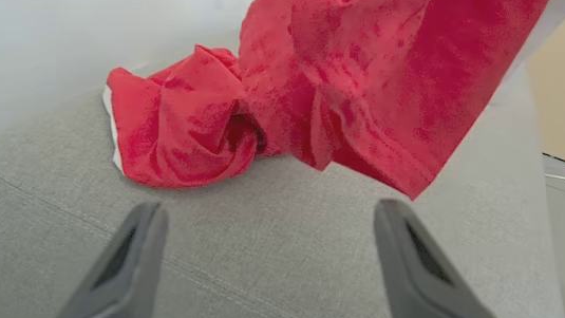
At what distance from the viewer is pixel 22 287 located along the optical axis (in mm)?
410

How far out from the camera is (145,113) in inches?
17.92

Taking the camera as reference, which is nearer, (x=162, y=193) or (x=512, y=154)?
(x=162, y=193)

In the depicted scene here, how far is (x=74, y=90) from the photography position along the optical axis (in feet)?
2.627

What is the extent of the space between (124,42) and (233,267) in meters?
0.614

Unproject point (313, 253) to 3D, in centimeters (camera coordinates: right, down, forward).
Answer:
(2.2, 7.1, 39.5)

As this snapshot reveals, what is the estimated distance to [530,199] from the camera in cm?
55.8

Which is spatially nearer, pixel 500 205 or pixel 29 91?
pixel 500 205

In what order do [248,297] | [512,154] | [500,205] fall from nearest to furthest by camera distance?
1. [248,297]
2. [500,205]
3. [512,154]

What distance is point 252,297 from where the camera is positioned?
0.370m

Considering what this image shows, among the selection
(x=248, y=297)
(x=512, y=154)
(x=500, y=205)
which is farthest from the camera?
(x=512, y=154)

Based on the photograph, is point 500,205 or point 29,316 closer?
point 29,316

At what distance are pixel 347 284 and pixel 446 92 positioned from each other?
17.8cm

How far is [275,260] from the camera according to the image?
0.386 metres

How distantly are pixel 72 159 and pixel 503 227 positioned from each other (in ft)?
1.283

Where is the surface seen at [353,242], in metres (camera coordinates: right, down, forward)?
(0.055, 0.065, 0.411)

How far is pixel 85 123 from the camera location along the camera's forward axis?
48.0cm

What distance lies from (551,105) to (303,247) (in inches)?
51.71

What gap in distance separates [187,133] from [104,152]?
8.9 cm

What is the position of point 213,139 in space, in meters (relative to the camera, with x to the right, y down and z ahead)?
(-0.055, -0.015, 0.408)

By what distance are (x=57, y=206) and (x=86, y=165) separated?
44mm

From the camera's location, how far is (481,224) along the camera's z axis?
47.7 centimetres

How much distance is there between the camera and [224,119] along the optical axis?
409 mm
